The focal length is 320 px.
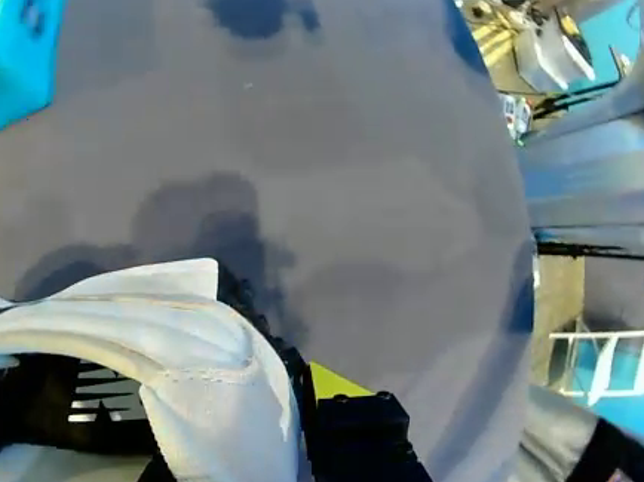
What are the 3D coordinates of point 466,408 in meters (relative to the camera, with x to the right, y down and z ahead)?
(0.236, 0.260, 0.408)

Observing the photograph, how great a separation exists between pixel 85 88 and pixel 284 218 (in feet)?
0.950

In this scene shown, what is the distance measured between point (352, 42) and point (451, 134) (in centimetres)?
18.0

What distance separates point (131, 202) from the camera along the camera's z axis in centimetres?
28.0

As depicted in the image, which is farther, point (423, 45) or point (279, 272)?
point (423, 45)

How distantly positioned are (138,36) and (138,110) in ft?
0.362

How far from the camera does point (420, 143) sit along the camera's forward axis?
374mm

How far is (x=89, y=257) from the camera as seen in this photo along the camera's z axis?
0.872 ft

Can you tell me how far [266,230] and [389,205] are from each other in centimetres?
14.6

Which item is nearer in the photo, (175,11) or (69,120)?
(69,120)

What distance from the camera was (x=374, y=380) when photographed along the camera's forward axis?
1.175 feet

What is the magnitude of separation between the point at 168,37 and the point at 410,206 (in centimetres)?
36.0

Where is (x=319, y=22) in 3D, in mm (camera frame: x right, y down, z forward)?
(6, -284, 338)

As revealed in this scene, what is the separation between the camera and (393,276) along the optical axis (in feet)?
1.190

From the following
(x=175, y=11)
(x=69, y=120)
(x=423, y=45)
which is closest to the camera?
(x=69, y=120)

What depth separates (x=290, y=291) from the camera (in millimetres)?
328

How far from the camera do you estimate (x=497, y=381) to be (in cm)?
42.5

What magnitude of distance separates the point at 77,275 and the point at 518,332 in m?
0.628

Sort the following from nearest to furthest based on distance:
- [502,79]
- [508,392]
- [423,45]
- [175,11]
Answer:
[175,11] < [423,45] < [508,392] < [502,79]

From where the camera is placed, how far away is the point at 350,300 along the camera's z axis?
348mm

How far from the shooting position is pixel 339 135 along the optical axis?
34.3cm

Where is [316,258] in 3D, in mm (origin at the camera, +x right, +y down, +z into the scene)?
(-5, 19, 336)
